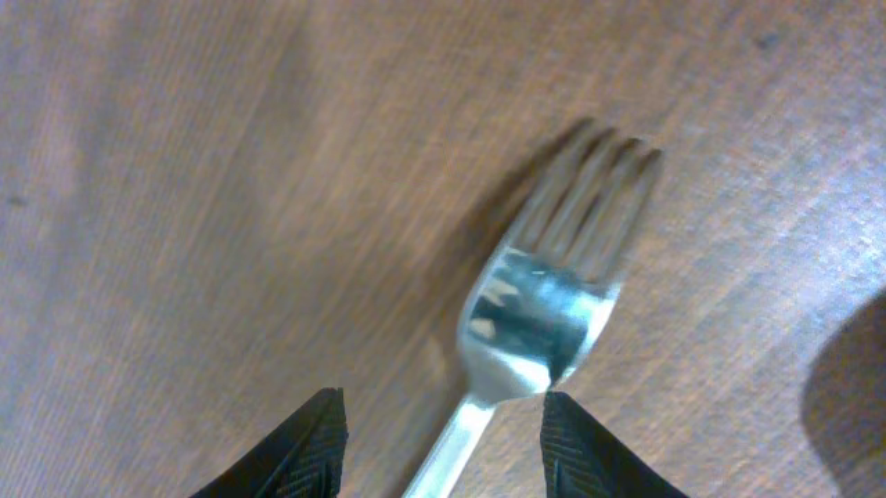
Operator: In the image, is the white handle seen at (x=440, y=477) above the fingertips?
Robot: No
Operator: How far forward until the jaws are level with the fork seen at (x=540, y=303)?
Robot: 0.021 meters
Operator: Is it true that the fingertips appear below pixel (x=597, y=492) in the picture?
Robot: No
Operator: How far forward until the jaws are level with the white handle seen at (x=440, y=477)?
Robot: 0.016 meters
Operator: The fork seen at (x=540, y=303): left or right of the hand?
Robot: Right
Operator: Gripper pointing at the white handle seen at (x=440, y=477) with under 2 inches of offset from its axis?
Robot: Yes
